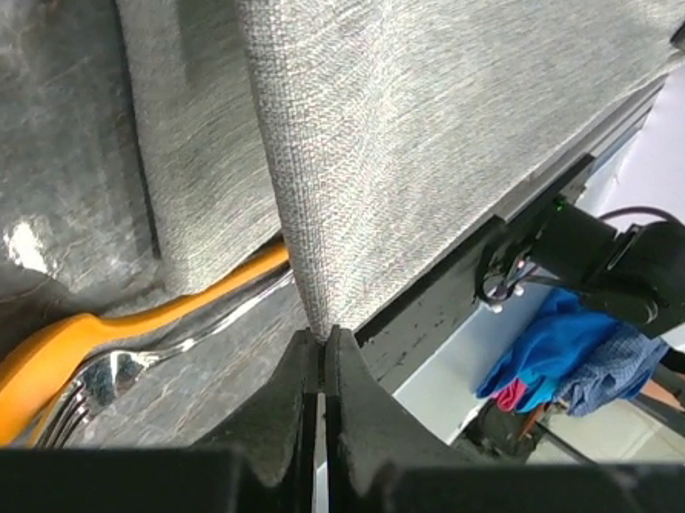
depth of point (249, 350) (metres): 0.27
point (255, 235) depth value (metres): 0.21
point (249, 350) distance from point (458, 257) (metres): 0.22
